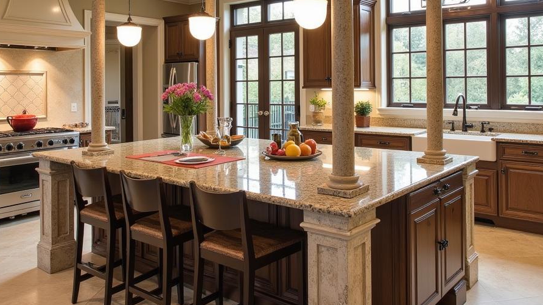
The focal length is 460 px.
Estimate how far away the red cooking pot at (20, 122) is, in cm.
508.6
